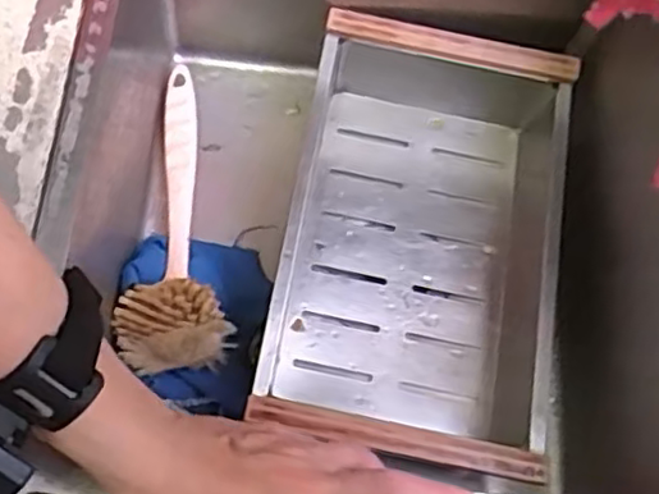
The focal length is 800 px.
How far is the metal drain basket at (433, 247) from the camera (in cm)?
62.1
